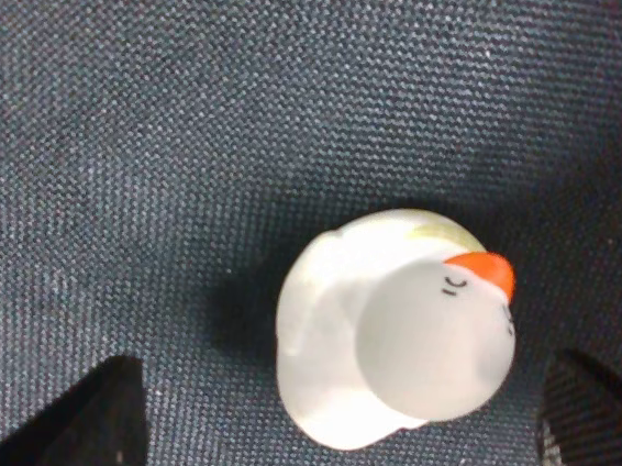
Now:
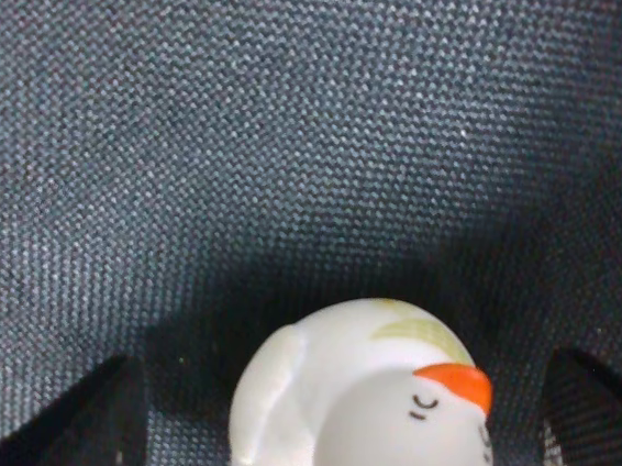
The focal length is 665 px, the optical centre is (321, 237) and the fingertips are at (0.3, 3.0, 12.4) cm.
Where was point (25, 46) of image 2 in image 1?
out of view
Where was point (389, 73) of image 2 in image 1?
out of view
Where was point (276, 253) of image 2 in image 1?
[315, 169]
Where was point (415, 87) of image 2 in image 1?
[444, 10]
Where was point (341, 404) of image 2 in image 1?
[379, 292]
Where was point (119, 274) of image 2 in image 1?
[174, 189]
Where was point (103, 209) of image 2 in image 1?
[161, 128]
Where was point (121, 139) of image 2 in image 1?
[177, 62]
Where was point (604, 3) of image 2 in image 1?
out of view
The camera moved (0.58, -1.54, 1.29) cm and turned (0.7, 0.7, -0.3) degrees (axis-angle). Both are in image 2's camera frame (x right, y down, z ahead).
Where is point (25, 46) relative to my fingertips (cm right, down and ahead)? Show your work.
In image 1: out of view, so can't triangulate
Depth: about 11.3 cm
Right of the camera = (x - centre x) * depth / focal length = (25 - 321) * 11.3 / 665 = -5.0 cm
Down from the camera = (y - centre y) * depth / focal length = (46 - 237) * 11.3 / 665 = -3.2 cm
From the fingertips = (right, down, depth) - fingertips = (-5.0, -3.2, 11.3) - (0.3, 3.0, 12.4) = (-5.3, -6.2, -1.1) cm
Between the fingers? no
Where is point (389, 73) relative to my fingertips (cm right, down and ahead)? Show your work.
In image 1: out of view, so can't triangulate
Depth: about 11.6 cm
Right of the camera = (x - centre x) * depth / focal length = (389 - 321) * 11.6 / 665 = 1.2 cm
Down from the camera = (y - centre y) * depth / focal length = (73 - 237) * 11.6 / 665 = -2.9 cm
From the fingertips = (right, down, depth) - fingertips = (1.2, -2.9, 11.6) - (0.3, 3.0, 12.4) = (0.9, -5.9, -0.8) cm
Between the fingers? no
